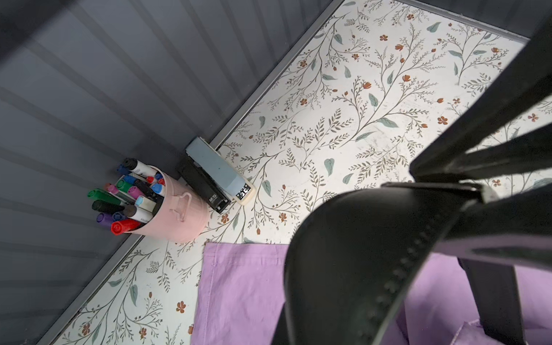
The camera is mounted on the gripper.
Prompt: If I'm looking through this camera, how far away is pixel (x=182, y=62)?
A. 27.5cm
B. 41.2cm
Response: B

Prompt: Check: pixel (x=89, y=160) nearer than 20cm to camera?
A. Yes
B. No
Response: B

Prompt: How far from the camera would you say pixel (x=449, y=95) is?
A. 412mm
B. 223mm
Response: A

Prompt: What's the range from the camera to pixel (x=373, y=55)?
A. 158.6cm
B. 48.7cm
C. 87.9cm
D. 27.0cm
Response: B

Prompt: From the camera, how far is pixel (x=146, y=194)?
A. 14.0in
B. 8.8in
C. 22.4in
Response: A

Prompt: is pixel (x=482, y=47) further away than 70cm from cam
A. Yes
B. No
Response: B

